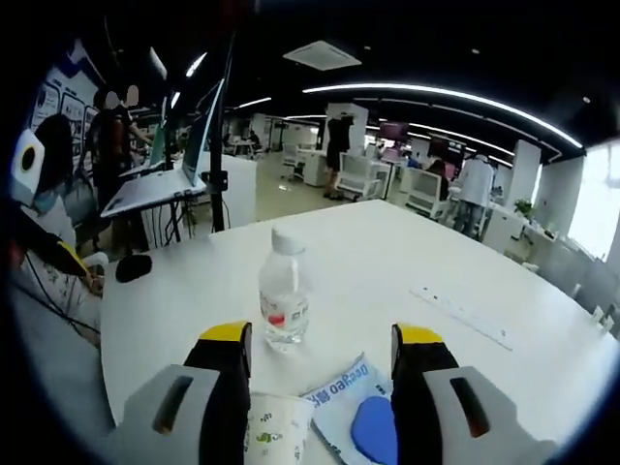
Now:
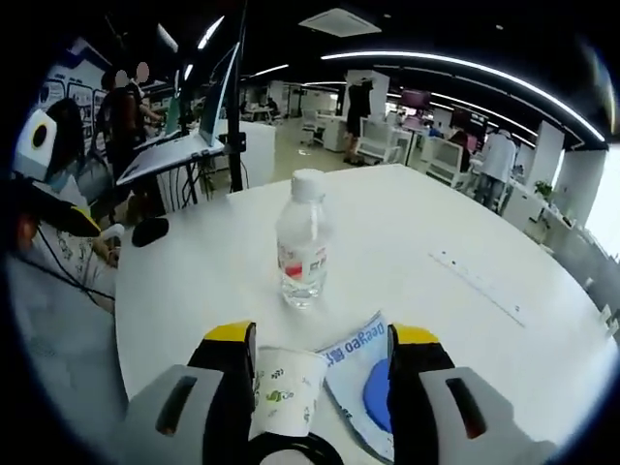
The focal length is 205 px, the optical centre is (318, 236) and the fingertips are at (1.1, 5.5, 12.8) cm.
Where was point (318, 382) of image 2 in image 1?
[306, 423]
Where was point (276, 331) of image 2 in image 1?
[263, 376]
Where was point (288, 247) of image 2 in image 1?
[270, 299]
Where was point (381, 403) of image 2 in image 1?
[369, 438]
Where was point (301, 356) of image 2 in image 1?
[288, 401]
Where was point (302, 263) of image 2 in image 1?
[285, 314]
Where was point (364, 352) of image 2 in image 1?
[349, 392]
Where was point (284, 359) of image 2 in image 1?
[272, 404]
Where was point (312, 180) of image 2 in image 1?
[292, 237]
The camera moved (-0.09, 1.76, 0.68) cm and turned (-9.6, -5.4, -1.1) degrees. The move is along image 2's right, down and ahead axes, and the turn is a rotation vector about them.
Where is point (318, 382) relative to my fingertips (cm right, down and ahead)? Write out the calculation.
Match in image 1: (306, 423)
Lens distortion: too large to triangulate
Estimated depth ≈ 14.8 cm
Right of the camera ≈ 0.0 cm
Down from the camera ≈ 12.9 cm
From the fingertips = (right, down, depth) - fingertips = (0.0, 12.9, 14.8) - (1.1, 5.5, 12.8) = (-1.1, 7.4, 2.0) cm
Between the fingers? no
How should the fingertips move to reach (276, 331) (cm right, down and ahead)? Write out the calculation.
Match in image 1: (263, 376)
Lens distortion: too large to triangulate
Estimated depth ≈ 23.2 cm
Right of the camera ≈ -5.2 cm
Down from the camera ≈ 11.9 cm
From the fingertips = (right, down, depth) - fingertips = (-5.2, 11.9, 23.2) - (1.1, 5.5, 12.8) = (-6.3, 6.4, 10.4) cm
Between the fingers? no
